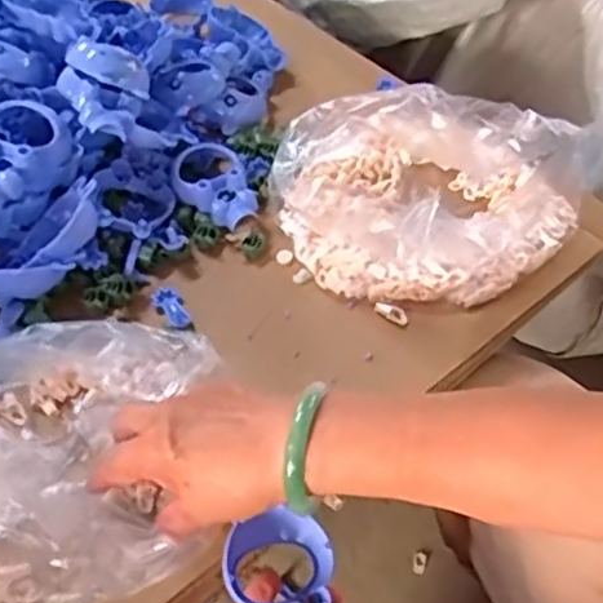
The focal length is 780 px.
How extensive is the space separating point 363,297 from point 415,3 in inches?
16.31

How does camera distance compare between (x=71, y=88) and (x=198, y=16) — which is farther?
(x=198, y=16)

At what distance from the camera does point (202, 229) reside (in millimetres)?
603

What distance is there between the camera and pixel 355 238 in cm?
58.2

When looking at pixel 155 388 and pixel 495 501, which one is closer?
pixel 495 501

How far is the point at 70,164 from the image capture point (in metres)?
0.592

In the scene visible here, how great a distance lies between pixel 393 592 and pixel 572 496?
1.894ft

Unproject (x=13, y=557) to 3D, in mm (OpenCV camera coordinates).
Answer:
(-161, 144, 451)

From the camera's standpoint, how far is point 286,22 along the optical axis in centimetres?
78.9

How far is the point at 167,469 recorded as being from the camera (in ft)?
1.348

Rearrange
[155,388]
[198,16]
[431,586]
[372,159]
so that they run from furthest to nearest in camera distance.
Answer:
[431,586] → [198,16] → [372,159] → [155,388]

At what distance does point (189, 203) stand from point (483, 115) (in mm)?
232

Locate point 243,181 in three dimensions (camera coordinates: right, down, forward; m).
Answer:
(-0.044, -0.093, 0.617)

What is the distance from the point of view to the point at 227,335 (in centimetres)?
54.7

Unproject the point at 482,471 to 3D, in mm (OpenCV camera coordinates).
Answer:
(88, 83, 372)

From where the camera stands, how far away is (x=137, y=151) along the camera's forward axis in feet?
2.076

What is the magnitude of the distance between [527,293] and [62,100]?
370 millimetres

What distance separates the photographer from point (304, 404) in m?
0.411

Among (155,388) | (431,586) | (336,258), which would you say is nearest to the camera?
(155,388)

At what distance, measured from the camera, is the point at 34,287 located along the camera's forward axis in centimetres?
54.0

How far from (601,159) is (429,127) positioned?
0.997 feet

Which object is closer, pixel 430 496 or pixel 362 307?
pixel 430 496

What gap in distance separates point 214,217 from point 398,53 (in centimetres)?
44.4
